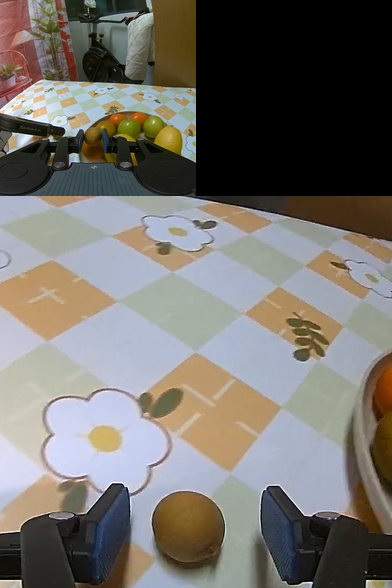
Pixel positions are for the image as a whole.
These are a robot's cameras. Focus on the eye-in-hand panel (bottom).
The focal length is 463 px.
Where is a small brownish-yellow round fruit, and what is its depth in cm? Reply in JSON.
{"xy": [189, 526], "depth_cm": 14.9}
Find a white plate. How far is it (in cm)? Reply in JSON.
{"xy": [362, 464], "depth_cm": 19.3}
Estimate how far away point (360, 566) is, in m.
0.078
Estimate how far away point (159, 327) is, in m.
0.254
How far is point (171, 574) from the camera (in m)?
0.161
